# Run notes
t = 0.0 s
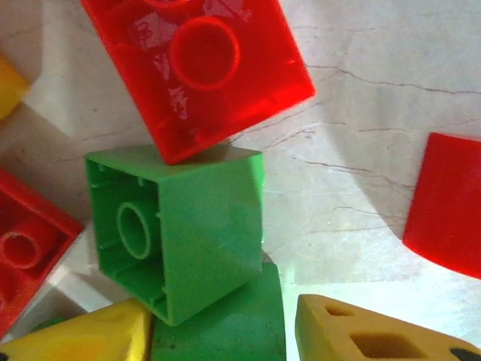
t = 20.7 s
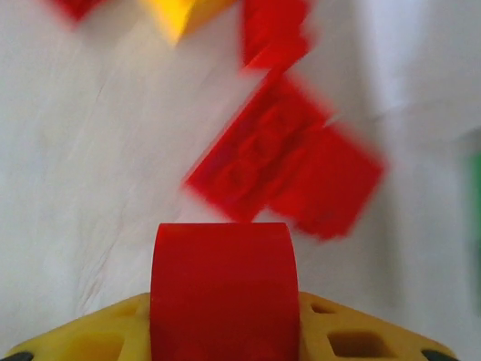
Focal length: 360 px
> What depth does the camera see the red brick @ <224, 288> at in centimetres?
About 6.8 cm.
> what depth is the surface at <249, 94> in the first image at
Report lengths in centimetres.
About 6.7 cm.
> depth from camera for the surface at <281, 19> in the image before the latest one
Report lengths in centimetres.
About 6.4 cm.
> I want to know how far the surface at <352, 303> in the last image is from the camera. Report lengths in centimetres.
About 18.6 cm.
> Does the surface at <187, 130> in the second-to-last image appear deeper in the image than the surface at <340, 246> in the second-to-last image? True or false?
False.
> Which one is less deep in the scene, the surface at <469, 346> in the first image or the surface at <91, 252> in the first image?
The surface at <469, 346> in the first image.
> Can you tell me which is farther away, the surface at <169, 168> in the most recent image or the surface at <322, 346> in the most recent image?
The surface at <169, 168> in the most recent image.
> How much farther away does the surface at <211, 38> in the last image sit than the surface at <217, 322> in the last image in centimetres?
About 9.7 cm.
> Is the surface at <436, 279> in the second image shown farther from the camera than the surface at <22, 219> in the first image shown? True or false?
True.
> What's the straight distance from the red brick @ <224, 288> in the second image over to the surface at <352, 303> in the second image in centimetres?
About 13.9 cm.
